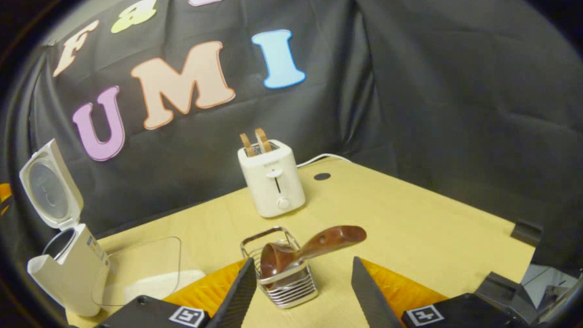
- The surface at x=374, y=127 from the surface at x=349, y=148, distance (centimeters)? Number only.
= 16.6
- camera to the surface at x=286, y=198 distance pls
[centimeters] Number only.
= 46.4
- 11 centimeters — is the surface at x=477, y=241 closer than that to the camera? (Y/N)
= N
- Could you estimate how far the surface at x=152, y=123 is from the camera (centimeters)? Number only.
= 62.6
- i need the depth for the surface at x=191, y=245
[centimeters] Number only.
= 42.6
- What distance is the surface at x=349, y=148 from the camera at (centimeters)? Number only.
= 86.0
